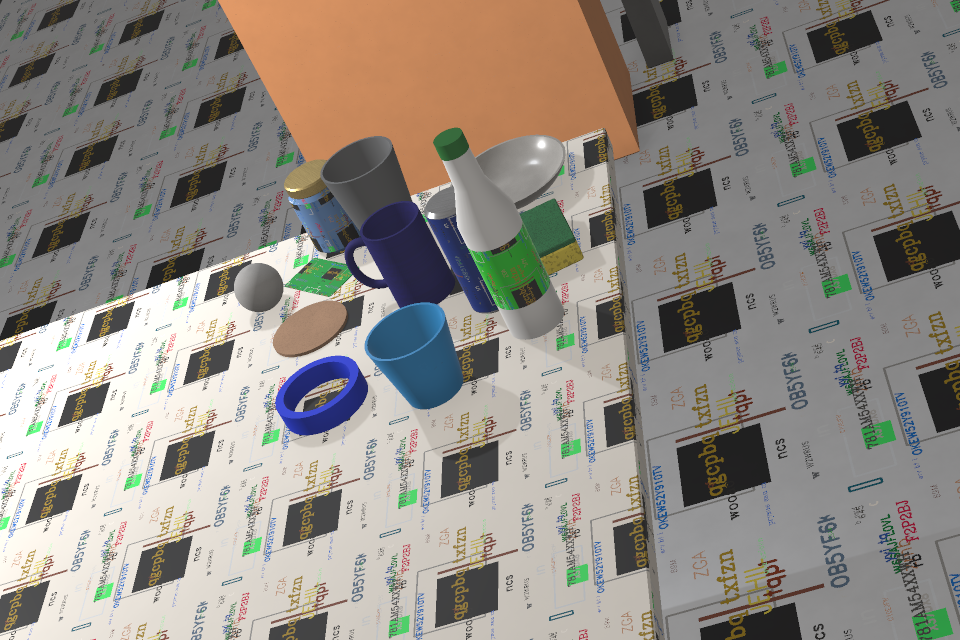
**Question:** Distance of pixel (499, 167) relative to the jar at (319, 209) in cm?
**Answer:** 22 centimeters

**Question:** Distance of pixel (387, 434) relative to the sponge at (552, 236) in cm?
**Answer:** 28 centimeters

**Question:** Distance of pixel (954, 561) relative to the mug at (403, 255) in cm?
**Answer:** 81 centimeters

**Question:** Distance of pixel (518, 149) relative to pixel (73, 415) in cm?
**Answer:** 60 centimeters

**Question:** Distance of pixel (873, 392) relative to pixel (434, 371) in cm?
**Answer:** 94 centimeters

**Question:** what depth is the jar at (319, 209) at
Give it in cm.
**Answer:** 196 centimeters

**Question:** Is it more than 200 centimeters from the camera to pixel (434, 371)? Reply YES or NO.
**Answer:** NO

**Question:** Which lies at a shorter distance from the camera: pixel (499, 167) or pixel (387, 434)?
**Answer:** Pixel (387, 434)

